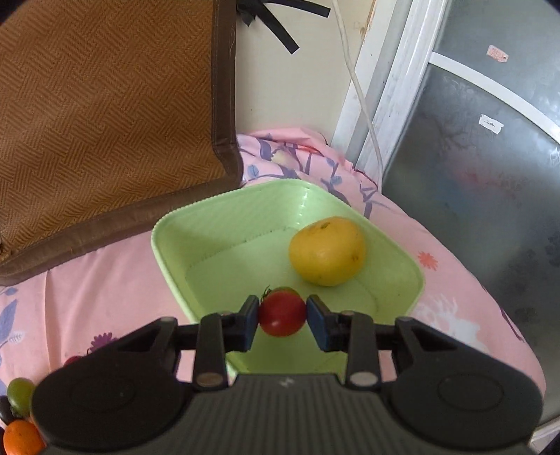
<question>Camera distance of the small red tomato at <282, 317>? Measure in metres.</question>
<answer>0.139 metres.</answer>
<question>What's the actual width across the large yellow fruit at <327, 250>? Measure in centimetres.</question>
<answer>6.4 centimetres.</answer>
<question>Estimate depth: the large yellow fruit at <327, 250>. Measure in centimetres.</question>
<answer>19.1 centimetres.</answer>
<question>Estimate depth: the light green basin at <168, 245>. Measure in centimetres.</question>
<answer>18.2 centimetres.</answer>
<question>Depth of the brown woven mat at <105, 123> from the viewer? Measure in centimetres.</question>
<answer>20.9 centimetres.</answer>
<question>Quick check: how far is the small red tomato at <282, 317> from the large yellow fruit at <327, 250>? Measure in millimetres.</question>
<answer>70 millimetres.</answer>
